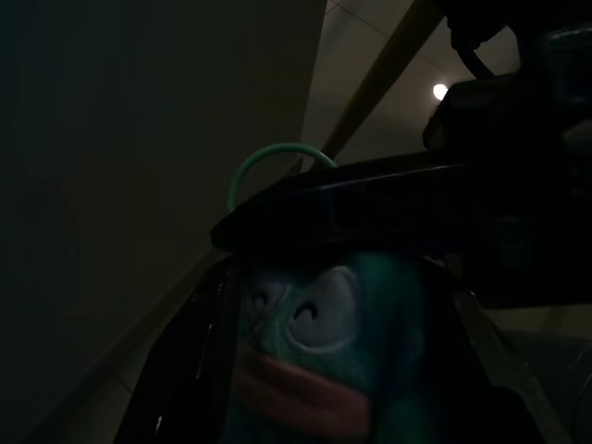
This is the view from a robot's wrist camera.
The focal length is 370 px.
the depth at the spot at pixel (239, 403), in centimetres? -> 9.0
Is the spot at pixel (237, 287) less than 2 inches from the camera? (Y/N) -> N.
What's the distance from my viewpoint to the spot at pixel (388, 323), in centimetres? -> 8.8
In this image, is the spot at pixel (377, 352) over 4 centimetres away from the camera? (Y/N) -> Y.
